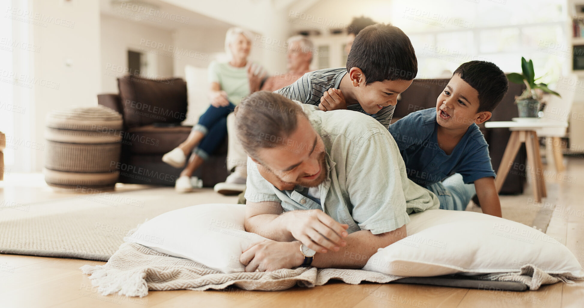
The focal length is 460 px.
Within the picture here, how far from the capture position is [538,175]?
269 cm

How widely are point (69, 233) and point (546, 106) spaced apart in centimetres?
321

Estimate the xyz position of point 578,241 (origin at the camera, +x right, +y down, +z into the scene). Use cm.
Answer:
(100, 31, 158)

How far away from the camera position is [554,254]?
1.12m

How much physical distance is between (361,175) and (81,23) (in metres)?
5.09

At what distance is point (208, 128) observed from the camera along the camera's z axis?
3.21 metres

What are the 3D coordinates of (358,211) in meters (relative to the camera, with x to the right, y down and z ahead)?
(0.16, 0.14, 1.13)

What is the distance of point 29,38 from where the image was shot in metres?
4.62

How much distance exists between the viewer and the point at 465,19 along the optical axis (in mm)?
7691

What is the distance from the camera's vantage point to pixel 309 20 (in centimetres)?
925

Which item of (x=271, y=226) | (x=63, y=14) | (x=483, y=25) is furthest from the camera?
(x=483, y=25)

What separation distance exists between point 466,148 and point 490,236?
0.60 meters

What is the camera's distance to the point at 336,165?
113 cm

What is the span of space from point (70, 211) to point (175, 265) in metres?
1.37

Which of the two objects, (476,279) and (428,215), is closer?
(476,279)

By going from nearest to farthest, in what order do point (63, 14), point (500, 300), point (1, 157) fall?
point (500, 300), point (1, 157), point (63, 14)

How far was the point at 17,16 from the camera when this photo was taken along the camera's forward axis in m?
4.57

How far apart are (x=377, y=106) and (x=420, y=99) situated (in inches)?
69.4

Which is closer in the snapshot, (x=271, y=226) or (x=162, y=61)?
(x=271, y=226)

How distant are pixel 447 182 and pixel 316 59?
7343 millimetres

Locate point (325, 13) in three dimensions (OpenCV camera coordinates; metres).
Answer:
(0.67, -2.80, 9.10)

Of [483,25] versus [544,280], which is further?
[483,25]

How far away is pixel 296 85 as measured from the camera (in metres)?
1.52
